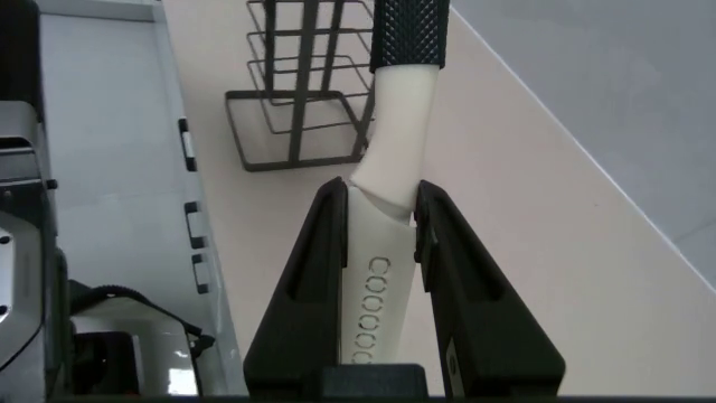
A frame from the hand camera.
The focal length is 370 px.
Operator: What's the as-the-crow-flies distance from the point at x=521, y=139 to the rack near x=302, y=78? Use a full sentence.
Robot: The distance of the point at x=521, y=139 from the rack near x=302, y=78 is about 33.9 cm.
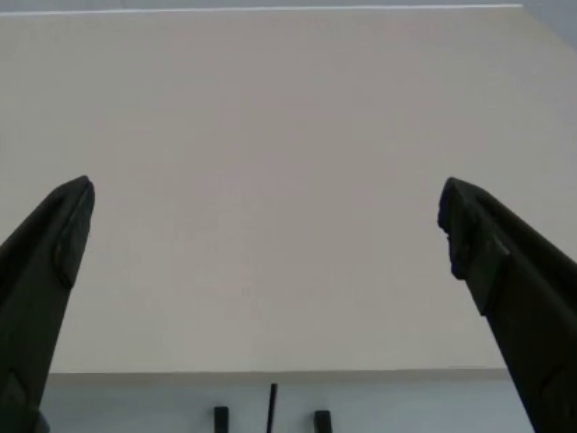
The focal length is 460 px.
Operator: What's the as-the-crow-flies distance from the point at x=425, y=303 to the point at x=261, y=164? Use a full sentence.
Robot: The distance of the point at x=425, y=303 from the point at x=261, y=164 is about 18.8 cm.
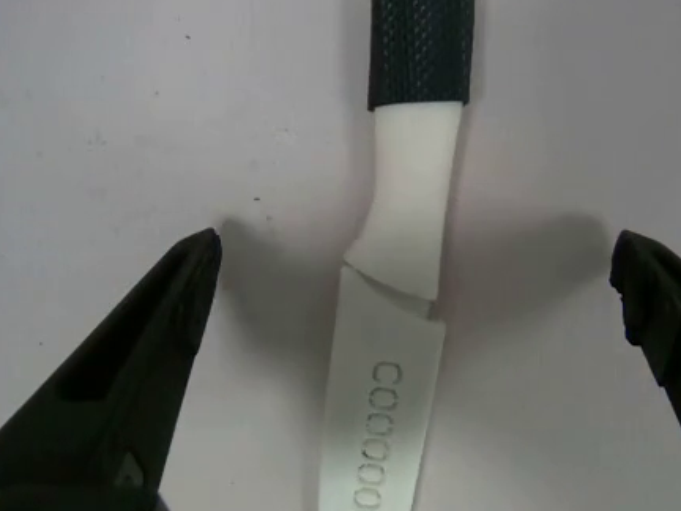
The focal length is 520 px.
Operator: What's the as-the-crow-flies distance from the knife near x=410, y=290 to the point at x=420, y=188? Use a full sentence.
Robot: The distance of the knife near x=410, y=290 from the point at x=420, y=188 is about 2.6 cm.
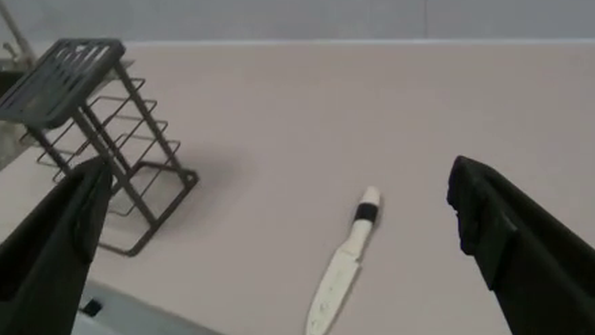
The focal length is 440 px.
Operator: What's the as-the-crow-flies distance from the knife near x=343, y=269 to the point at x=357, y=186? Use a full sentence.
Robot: The distance of the knife near x=343, y=269 from the point at x=357, y=186 is about 11.6 cm.
